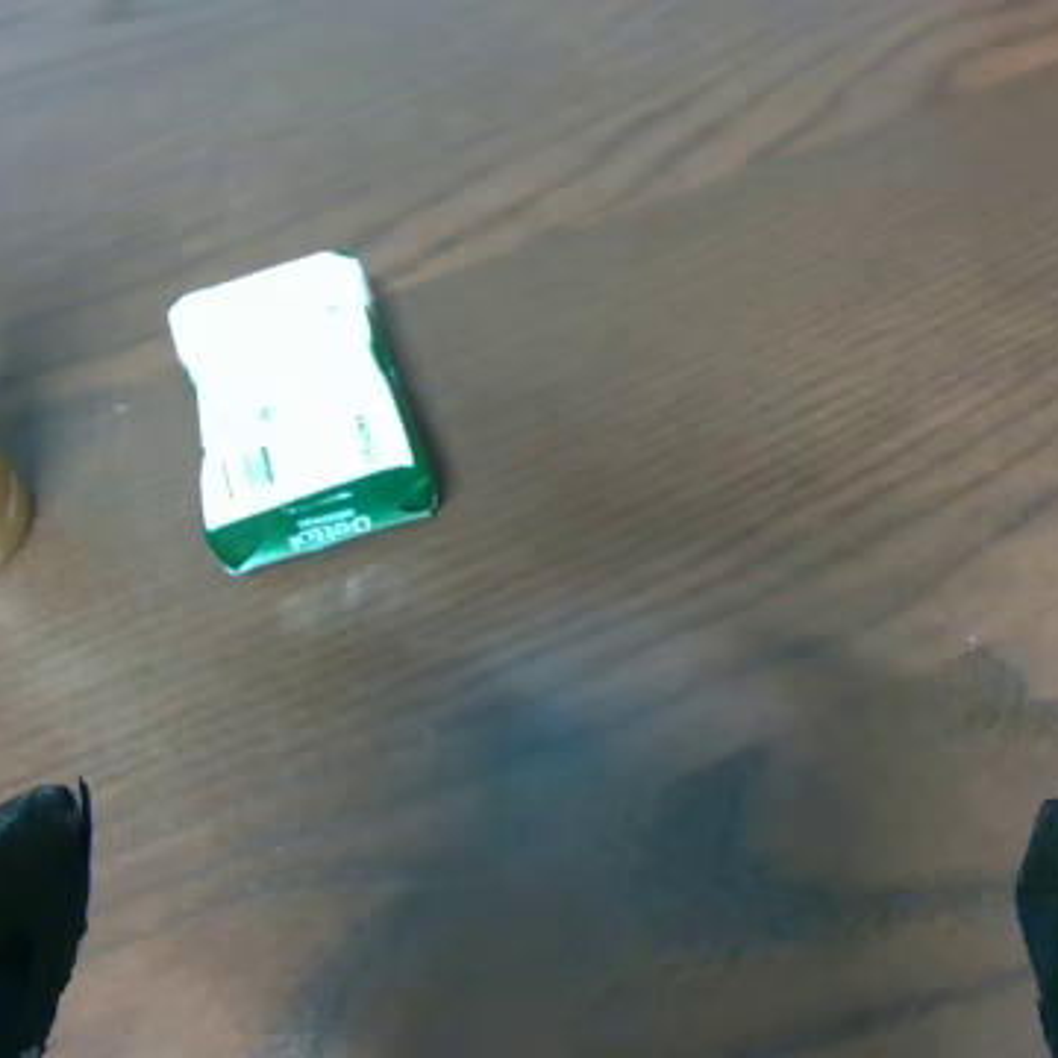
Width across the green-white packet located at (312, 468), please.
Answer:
51 mm
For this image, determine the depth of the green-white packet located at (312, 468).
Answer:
234 mm
